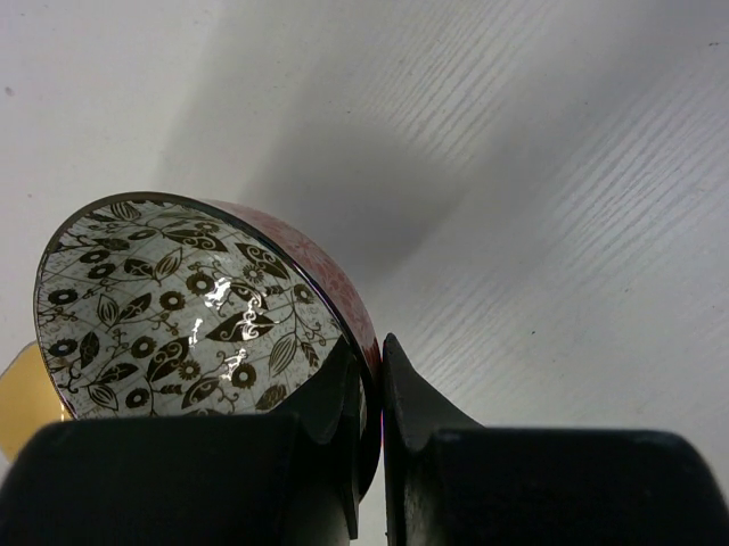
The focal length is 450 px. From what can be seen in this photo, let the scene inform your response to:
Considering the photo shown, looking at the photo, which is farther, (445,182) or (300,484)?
(445,182)

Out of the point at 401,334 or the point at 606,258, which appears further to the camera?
the point at 401,334

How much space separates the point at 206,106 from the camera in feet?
0.633

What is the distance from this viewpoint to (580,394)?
19.4 cm

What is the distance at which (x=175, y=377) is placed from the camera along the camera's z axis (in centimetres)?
17.1

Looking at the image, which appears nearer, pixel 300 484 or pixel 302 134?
pixel 300 484

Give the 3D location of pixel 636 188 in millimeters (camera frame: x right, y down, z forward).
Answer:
(93, -33, 158)

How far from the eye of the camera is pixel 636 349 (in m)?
0.180

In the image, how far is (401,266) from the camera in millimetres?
196

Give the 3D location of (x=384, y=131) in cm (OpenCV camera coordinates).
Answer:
(0.4, -5.8, 17.6)

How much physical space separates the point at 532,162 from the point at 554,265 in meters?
0.042

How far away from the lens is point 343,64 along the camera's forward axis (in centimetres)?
17.0

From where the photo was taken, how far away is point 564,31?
14.6cm

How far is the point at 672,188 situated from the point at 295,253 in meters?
0.133

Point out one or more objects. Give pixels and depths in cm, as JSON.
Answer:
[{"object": "floral bowl", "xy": [195, 308], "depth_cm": 17.4}]

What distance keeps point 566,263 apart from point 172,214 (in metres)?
0.144

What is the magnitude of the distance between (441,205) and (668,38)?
0.295ft

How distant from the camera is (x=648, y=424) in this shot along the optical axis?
0.190 meters
